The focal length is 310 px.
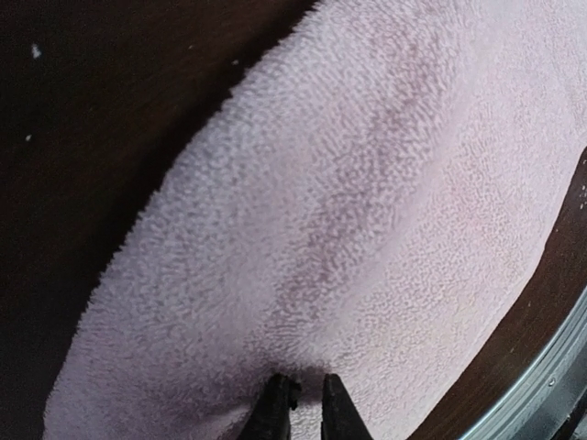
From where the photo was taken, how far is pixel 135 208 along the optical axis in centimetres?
6.6

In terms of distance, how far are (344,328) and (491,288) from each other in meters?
0.08

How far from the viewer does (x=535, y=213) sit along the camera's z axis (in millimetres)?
122

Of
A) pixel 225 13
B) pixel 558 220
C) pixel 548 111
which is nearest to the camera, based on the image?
pixel 225 13

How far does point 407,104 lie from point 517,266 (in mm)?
105

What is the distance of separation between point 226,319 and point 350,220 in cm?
4.4

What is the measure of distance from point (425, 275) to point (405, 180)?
0.118 ft

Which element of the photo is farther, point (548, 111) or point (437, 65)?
point (548, 111)

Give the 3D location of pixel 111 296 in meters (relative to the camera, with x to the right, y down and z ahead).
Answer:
(-0.049, 0.017, 0.068)

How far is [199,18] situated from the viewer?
59 millimetres

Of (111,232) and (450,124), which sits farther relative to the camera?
(450,124)

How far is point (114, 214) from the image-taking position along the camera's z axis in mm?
64

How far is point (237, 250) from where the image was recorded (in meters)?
0.08

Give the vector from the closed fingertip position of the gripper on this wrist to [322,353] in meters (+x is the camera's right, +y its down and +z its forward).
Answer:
(0.006, -0.013, 0.001)

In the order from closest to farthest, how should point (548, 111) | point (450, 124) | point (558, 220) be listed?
point (450, 124) < point (548, 111) < point (558, 220)

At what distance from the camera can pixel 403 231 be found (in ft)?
0.30

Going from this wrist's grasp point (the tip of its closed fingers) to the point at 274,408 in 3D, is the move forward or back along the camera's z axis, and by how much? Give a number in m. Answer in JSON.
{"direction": "back", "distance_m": 0.021}

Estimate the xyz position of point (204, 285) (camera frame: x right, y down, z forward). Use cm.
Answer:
(-2.5, 1.4, 7.6)

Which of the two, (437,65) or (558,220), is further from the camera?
(558,220)

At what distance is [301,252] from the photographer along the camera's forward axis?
8.3 cm

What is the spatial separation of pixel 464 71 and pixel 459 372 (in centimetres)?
14.0

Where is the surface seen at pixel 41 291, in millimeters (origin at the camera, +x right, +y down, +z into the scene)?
(-69, 16, 61)

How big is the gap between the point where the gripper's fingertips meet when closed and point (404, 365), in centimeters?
4.4

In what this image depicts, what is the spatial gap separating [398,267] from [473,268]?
0.04m

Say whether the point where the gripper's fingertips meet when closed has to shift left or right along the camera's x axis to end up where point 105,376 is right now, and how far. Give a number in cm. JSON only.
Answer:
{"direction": "left", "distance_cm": 5.9}

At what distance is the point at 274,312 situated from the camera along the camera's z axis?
8.5cm

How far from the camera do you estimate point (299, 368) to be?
0.09m
